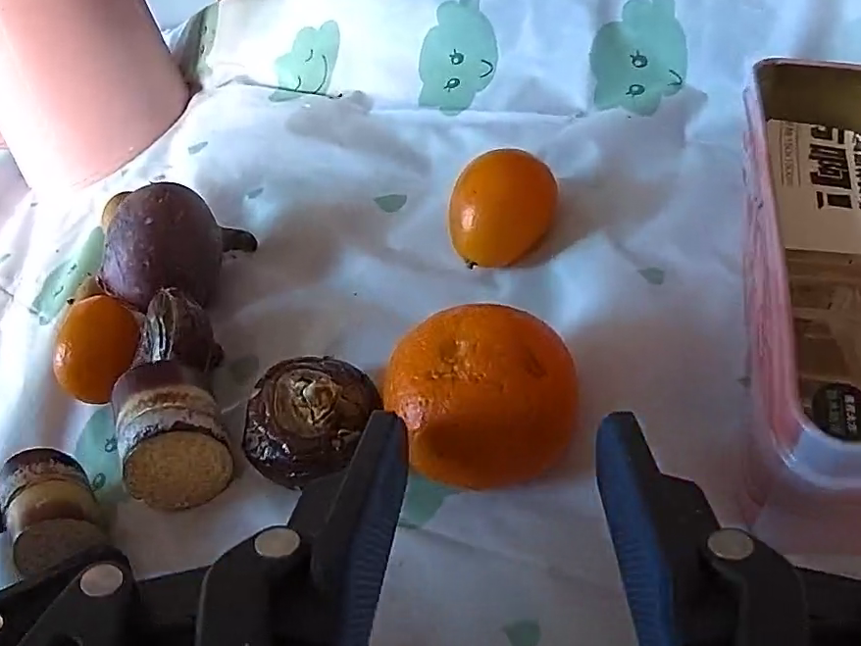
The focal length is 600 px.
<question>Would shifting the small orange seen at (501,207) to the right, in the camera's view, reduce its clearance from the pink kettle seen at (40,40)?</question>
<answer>No</answer>
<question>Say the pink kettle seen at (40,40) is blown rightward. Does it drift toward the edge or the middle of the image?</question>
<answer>The middle</answer>
